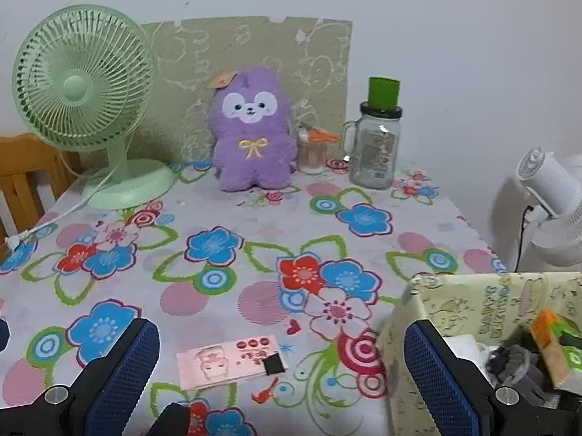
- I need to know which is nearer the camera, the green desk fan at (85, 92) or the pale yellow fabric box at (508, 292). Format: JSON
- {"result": "pale yellow fabric box"}
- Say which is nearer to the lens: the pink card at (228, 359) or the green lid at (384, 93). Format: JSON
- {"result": "pink card"}
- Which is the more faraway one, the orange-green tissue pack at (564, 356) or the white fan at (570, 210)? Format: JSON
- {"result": "white fan"}
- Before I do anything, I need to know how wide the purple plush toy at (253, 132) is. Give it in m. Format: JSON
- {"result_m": 0.13}
